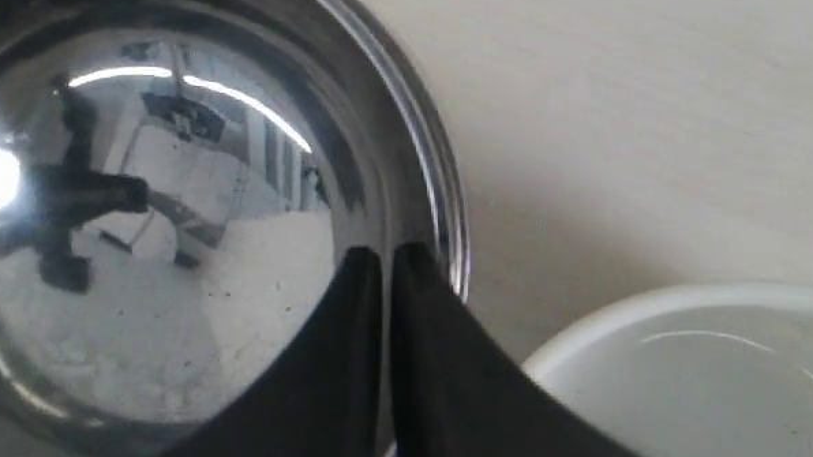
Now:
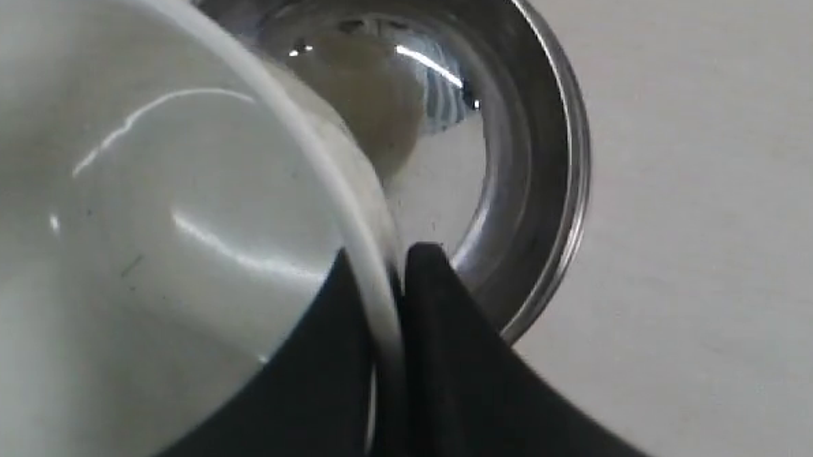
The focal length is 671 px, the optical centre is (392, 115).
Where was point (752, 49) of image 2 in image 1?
[666, 62]
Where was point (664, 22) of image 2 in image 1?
[569, 22]
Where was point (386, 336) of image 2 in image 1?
on the gripper
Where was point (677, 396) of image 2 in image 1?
hidden
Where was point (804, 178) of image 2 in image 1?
[712, 216]
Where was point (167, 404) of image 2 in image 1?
out of view
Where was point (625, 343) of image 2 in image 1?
hidden
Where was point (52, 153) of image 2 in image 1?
out of view
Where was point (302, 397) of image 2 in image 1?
on the gripper
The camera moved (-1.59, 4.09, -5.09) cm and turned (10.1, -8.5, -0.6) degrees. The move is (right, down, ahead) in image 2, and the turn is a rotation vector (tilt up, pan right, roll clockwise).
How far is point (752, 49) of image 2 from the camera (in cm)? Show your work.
Same point in image 1: (666, 62)
Lens distortion: small
With the camera's turn undone = (666, 62) rotated by (-10.1, 8.5, 0.6) degrees = (791, 185)
Disparity in y = 185 - 49 = 136 px
Pixels from centre = 185 - 115 = 70 px
Depth = (focal length · move down - pixels from centre · move ahead) / disparity = (671 · 4.09 - 70 · (-5.09)) / 136 = (2744.39 - (-356.3)) / 136 = 3100.69 / 136 = 22.8 cm
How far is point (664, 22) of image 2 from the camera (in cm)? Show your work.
Same point in image 1: (569, 22)
Lens distortion: small
With the camera's turn undone = (569, 22) rotated by (-10.1, 8.5, 0.6) degrees = (679, 142)
Disparity in y = 142 - 22 = 120 px
Pixels from centre = 142 - 115 = 27 px
Depth = (focal length · move down - pixels from centre · move ahead) / disparity = (671 · 4.09 - 27 · (-5.09)) / 120 = (2744.39 - (-137.43)) / 120 = 2881.82 / 120 = 24.0 cm
